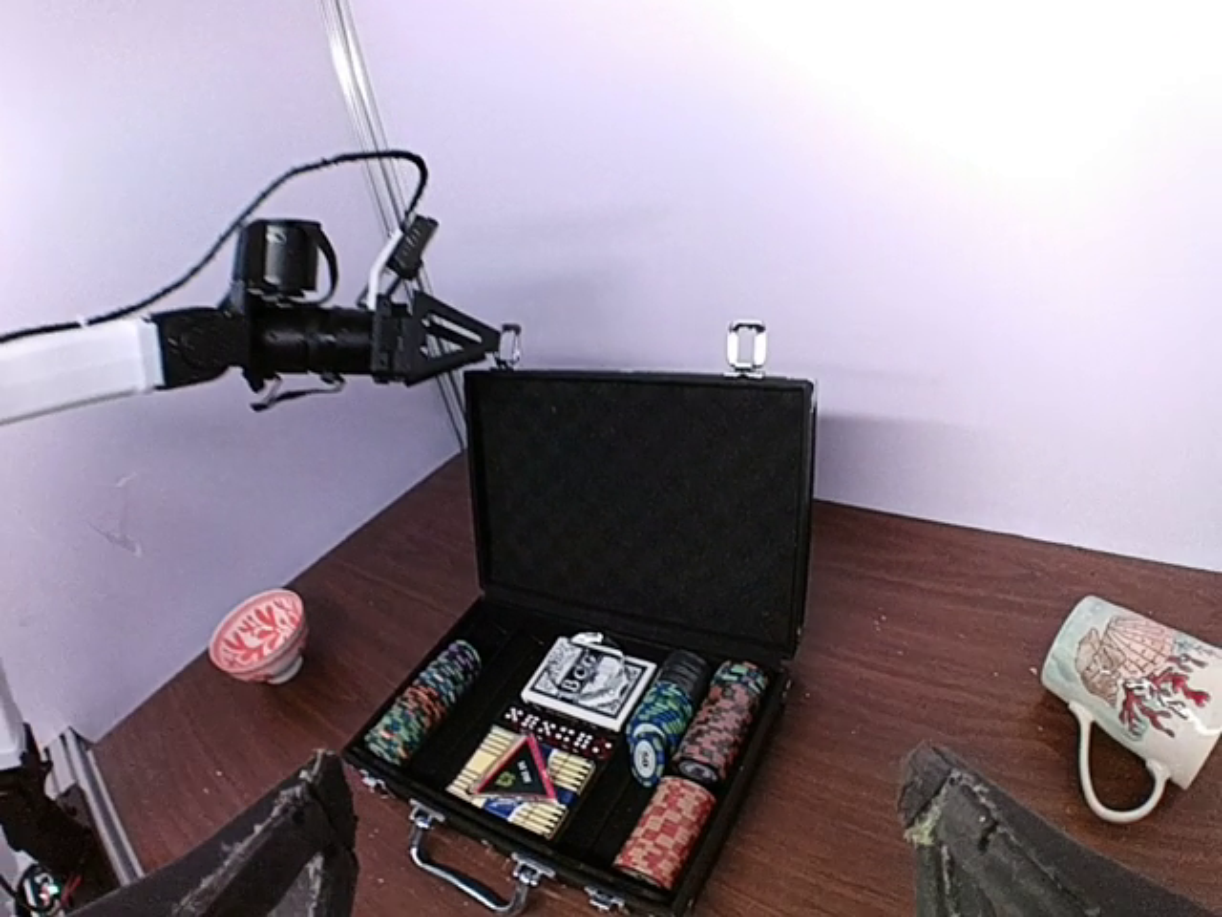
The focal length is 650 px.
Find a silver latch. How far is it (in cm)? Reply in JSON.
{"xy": [749, 335], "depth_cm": 43.1}
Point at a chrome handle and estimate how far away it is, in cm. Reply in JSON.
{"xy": [527, 874], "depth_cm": 35.0}
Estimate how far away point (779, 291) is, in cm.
58.3
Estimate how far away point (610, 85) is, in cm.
56.4
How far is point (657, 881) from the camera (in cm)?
32.2
